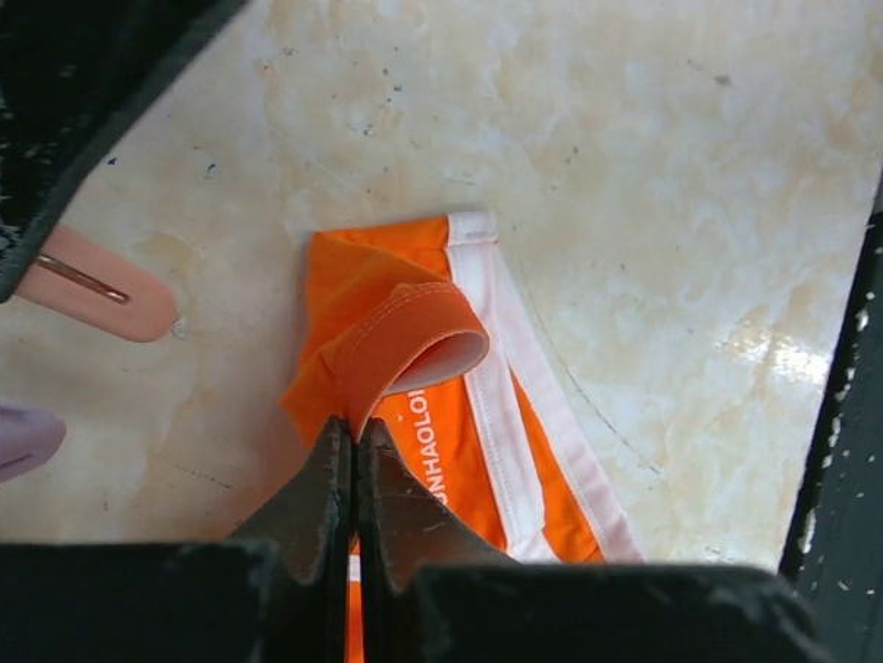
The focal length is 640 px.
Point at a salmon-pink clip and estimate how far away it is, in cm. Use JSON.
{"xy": [80, 282], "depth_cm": 11.6}
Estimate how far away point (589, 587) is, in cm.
3.2
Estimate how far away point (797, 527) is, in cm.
26.7
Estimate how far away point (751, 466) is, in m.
0.27
